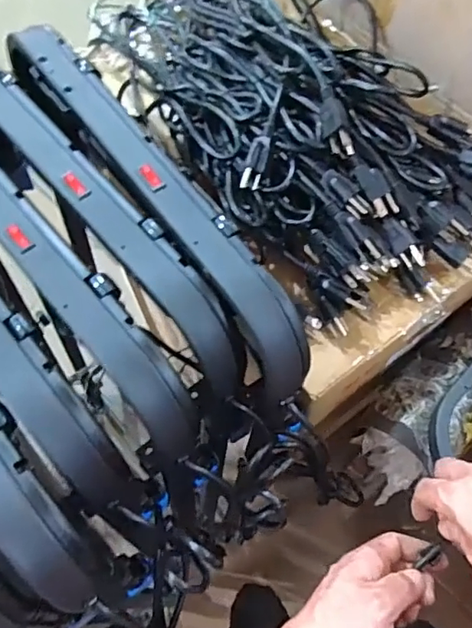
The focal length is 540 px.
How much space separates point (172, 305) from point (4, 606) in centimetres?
24.5

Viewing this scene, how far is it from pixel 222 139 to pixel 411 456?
388 millimetres

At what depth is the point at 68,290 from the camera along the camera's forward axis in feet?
1.392

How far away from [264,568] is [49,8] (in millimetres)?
2229

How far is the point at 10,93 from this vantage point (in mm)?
518

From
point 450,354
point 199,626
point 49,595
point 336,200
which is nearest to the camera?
point 49,595

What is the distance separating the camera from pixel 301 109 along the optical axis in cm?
54.8

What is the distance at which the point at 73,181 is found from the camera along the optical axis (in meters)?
0.465

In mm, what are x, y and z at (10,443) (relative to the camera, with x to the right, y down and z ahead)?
(-160, 92, 384)

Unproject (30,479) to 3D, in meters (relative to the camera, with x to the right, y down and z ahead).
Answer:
(-0.139, 0.112, 0.367)

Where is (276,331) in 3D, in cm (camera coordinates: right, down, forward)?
(3.2, 1.4, 42.2)

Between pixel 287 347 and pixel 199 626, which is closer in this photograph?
pixel 287 347

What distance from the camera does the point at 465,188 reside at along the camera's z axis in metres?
0.581

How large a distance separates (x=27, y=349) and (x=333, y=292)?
27.8 cm

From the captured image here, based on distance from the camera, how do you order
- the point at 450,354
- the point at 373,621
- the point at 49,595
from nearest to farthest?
the point at 49,595
the point at 373,621
the point at 450,354

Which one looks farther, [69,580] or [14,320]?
[14,320]

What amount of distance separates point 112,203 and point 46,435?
19.9 centimetres

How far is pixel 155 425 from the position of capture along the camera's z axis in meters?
0.397

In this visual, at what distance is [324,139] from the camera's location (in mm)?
513

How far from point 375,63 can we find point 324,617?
1.854 feet

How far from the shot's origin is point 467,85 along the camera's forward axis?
58.9 cm

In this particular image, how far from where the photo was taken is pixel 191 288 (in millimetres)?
428

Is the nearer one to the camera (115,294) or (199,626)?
(115,294)
